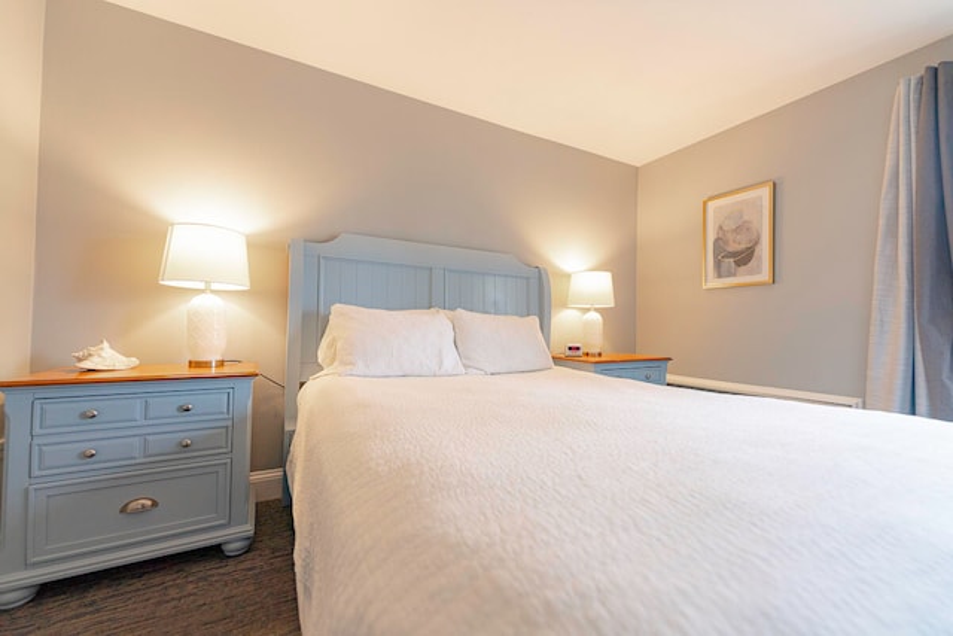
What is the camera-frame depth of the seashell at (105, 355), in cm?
150.6
